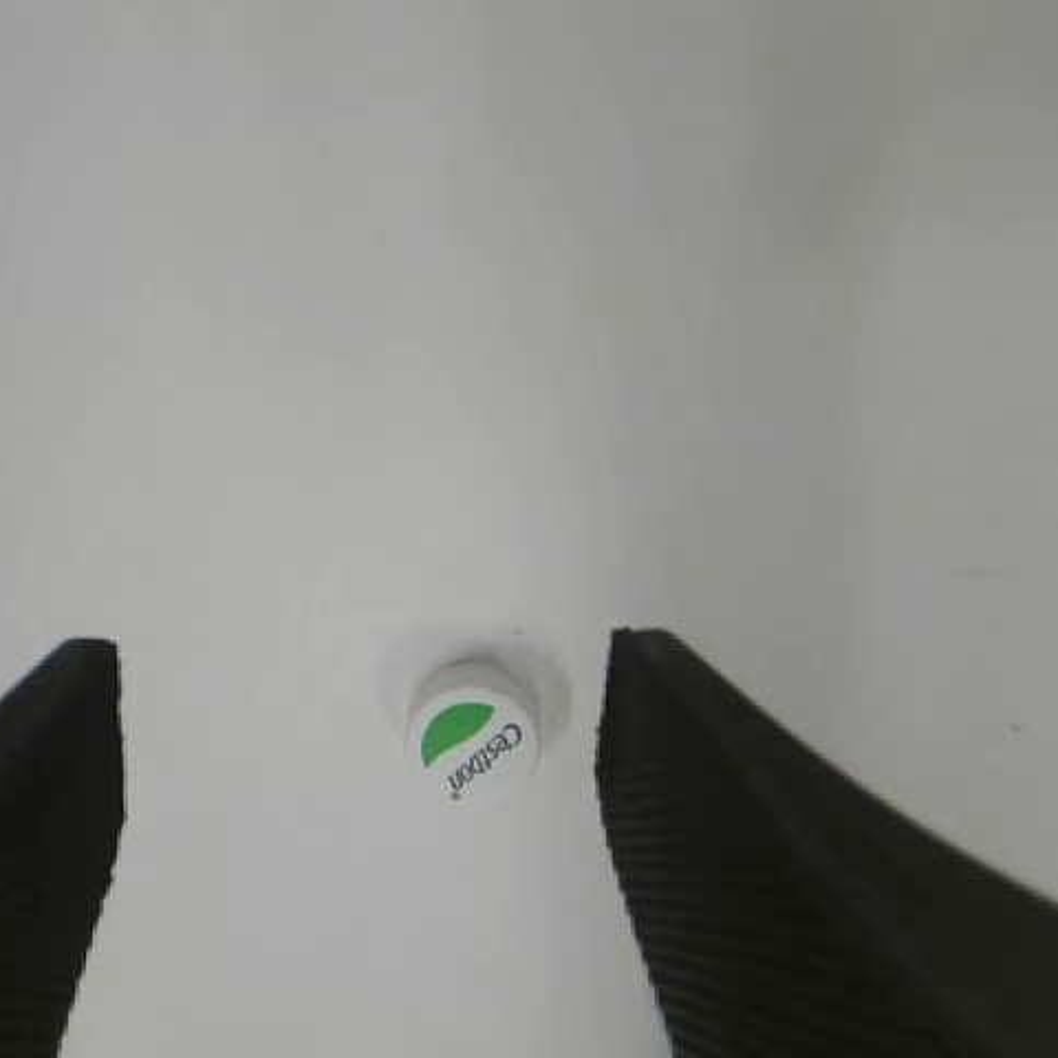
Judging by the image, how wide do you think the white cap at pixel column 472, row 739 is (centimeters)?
My estimate is 3.0 cm.
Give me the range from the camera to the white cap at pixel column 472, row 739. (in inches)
Looks like 10.0 in.
